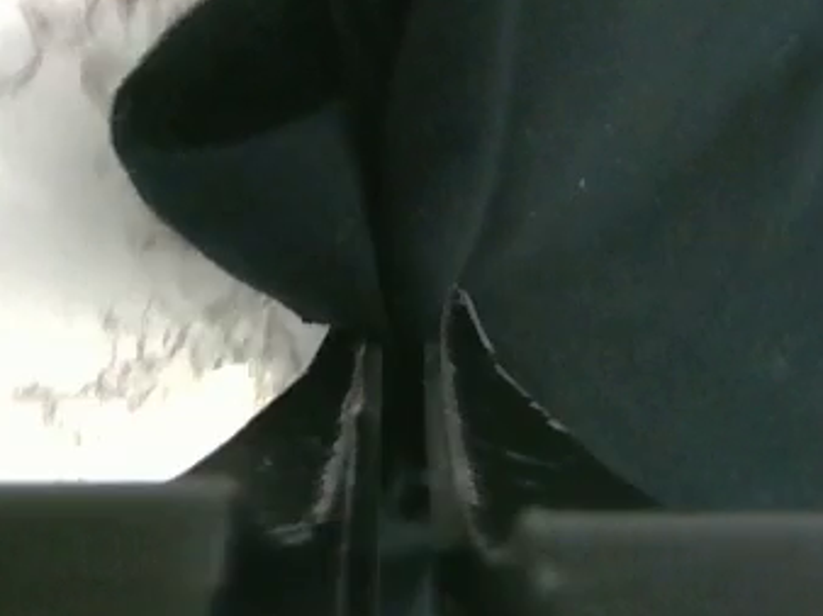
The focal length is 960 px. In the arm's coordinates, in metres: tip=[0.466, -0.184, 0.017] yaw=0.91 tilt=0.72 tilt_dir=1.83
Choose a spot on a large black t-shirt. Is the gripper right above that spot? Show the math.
Large black t-shirt: pixel (736, 52)
Going straight down, the gripper lands at: (396, 291)
Offset right in the image ≈ 0.065 m
Offset up in the image ≈ 0.033 m
Image right, in the arm's axes = (cos(yaw), sin(yaw)) = (cos(0.91), sin(0.91)) = (0.614, 0.790)
Image up, in the arm's axes = (-sin(yaw), cos(yaw)) = (-0.790, 0.614)
Move = offset right × image right + offset up × image up = 0.065 × (0.614, 0.790) + 0.033 × (-0.790, 0.614) = (0.014, 0.072) m
Target = tip + move = (0.466, -0.184) + (0.014, 0.072) = (0.480, -0.112) m
Distance to move = √(0.014² + 0.072²) = 0.073 m
Lined up (within 0.02 m)? 0.073 ≥ 0.02, so no
